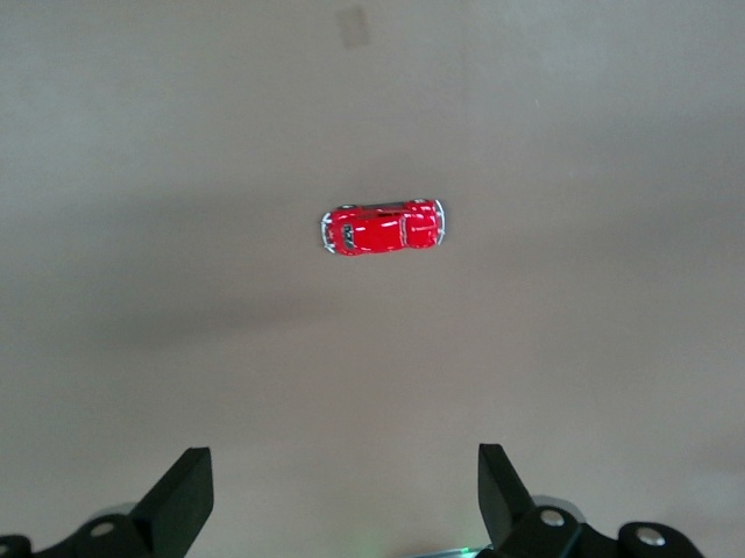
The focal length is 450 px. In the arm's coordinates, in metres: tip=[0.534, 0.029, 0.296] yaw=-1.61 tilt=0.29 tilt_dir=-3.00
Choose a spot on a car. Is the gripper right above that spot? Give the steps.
Car: pixel (384, 227)
Going straight down, the gripper lands at: (348, 241)
Error right in the picture ~ 0.034 m
Error up in the picture ~ 0.014 m
Picture right, in the arm's axes = (cos(yaw), sin(yaw)) = (cos(-1.61), sin(-1.61)) = (-0.039, -0.999)
Picture up, in the arm's axes = (-sin(yaw), cos(yaw)) = (0.999, -0.039)
Move = error right * picture right + error up * picture up = 0.034 * (-0.039, -0.999) + 0.014 * (0.999, -0.039) = (0.013, -0.035) m
New position = tip + move = (0.534, 0.029) + (0.013, -0.035) = (0.547, -0.006) m
Distance to move = sqrt(0.013**2 + (-0.035)**2) = 0.037 m
Lined up (within 0.02 m)? 0.037 >= 0.02, so no
